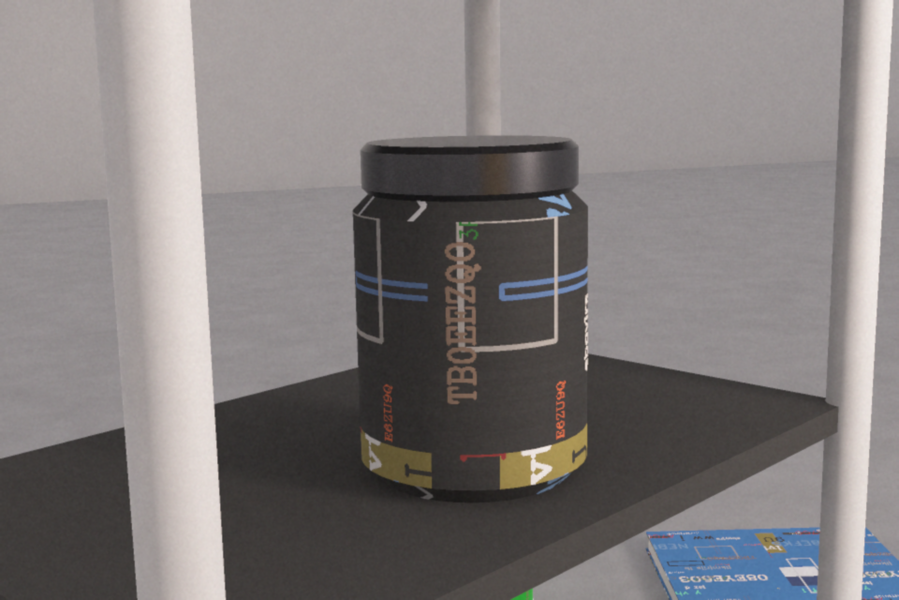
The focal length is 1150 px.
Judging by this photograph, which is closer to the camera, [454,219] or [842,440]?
[454,219]

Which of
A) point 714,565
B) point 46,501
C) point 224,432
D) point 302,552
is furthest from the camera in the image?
point 714,565

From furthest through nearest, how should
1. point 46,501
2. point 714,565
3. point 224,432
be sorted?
point 714,565
point 224,432
point 46,501

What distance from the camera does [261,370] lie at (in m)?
1.224

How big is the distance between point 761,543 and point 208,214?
2149mm

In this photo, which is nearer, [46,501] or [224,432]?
[46,501]

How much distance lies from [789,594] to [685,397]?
0.884 ft

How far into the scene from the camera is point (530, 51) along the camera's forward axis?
3482 millimetres

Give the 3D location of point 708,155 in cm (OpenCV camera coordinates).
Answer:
(85.5, -47.8, 377.9)

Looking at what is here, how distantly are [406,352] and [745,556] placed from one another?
44.8cm

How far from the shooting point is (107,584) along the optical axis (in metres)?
0.283

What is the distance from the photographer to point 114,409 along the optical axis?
1.089 meters

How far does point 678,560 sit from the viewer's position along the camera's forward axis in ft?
2.289

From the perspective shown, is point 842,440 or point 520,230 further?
point 842,440

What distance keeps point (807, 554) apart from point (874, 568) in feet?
0.129

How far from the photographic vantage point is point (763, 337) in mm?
1332

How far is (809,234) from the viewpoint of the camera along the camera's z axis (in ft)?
7.111

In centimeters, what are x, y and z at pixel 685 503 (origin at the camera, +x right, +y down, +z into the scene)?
(7.2, 6.2, 34.9)

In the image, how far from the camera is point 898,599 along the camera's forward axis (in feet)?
2.100

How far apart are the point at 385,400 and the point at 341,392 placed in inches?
4.87

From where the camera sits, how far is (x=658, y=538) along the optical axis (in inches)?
28.76

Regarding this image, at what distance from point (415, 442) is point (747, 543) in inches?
17.90

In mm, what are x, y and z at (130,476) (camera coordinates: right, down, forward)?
(-58, 32, 209)
